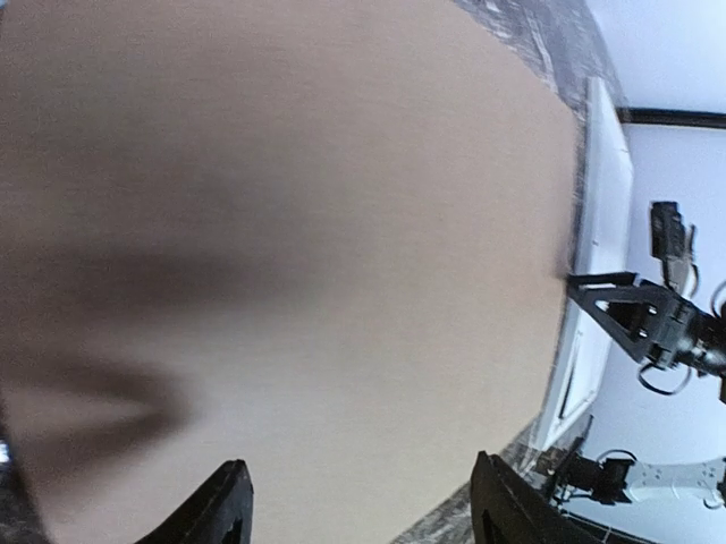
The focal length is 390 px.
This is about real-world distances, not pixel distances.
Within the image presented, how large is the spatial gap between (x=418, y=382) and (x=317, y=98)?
13.4 cm

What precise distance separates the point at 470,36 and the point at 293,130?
0.130m

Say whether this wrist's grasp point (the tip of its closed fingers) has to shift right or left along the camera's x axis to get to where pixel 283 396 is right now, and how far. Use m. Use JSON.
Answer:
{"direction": "left", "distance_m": 0.026}

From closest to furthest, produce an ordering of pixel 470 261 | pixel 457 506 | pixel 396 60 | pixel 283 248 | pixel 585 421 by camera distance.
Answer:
pixel 283 248 → pixel 396 60 → pixel 470 261 → pixel 457 506 → pixel 585 421

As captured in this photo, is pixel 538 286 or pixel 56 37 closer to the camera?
pixel 56 37

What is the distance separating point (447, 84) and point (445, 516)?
28.2 centimetres

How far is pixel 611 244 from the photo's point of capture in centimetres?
46.6

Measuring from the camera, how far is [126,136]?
0.267 feet

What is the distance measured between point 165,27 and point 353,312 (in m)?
0.114

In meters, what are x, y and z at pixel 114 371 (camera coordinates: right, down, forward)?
(-0.063, 0.026, 0.087)

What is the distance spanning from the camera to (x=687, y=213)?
25.03 inches

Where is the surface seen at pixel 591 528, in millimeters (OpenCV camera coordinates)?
(613, 657, 719)

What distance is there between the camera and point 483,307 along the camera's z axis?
0.218 m

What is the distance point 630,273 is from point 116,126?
410mm

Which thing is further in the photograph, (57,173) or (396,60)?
(396,60)

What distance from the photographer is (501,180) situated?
213 millimetres

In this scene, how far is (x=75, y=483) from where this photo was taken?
0.080m

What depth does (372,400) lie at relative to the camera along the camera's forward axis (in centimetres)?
16.1

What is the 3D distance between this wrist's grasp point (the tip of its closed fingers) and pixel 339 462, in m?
0.067

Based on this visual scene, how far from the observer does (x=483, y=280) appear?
211mm

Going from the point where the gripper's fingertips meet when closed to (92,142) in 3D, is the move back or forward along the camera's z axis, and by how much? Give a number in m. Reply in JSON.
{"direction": "back", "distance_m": 0.017}

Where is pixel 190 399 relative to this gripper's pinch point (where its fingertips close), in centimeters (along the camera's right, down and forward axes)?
(-5.1, -1.7, 1.2)

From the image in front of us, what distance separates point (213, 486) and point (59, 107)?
0.314 feet

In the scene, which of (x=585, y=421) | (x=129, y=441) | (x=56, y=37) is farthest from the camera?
(x=585, y=421)

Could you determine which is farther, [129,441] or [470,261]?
[470,261]

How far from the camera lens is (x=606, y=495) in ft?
1.682

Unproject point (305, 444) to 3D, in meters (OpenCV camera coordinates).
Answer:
(-0.018, 0.065, 0.138)
